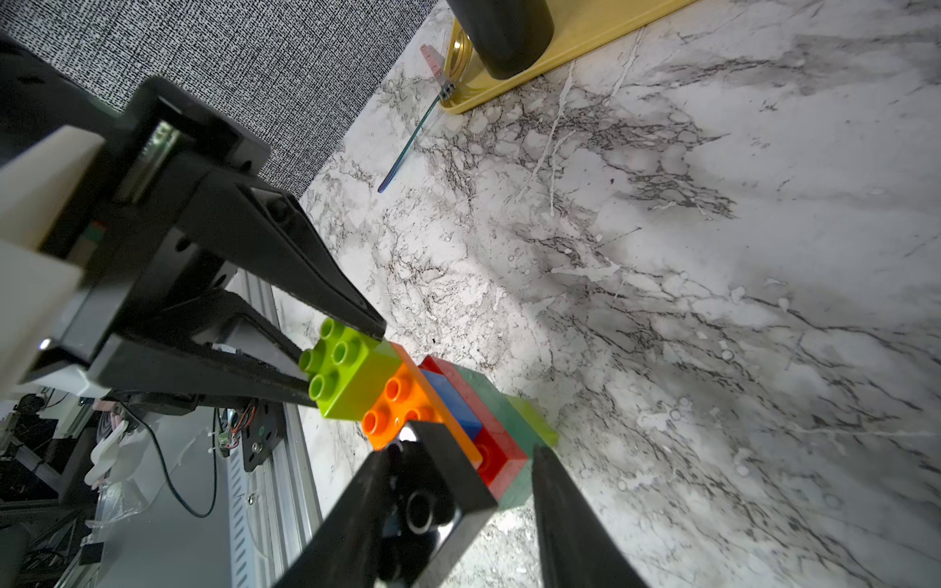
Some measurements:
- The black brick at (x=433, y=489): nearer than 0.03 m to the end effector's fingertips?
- Yes
